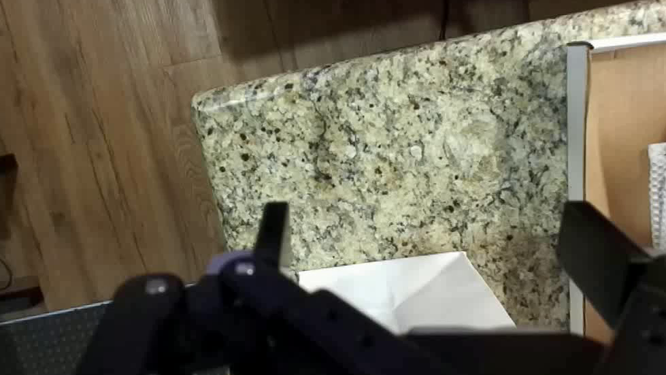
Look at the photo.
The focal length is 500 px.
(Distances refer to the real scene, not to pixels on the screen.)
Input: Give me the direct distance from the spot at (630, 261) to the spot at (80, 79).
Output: It comes to 1341 millimetres.
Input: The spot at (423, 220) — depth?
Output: 434 millimetres.
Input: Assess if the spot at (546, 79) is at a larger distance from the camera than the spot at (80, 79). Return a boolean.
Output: False
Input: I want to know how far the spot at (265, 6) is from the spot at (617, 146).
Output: 969 millimetres
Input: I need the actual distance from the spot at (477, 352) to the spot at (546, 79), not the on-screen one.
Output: About 370 millimetres, straight-line.
